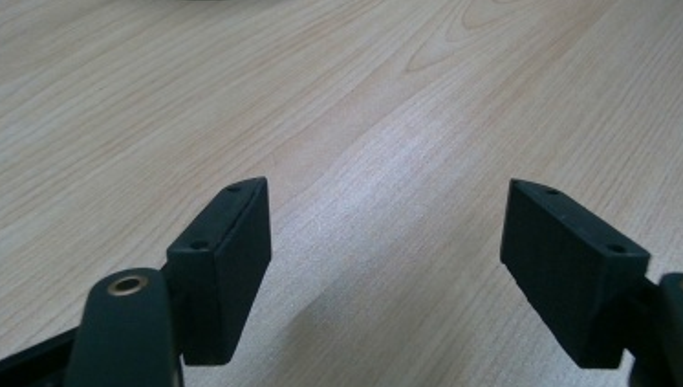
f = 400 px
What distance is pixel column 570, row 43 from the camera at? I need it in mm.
185 mm
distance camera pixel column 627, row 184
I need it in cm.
14.1 cm
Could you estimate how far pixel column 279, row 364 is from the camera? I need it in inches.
4.4 in
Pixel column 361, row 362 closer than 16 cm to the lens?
yep
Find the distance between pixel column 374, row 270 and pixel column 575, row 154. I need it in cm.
9.1 cm
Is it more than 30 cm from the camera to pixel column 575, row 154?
nope
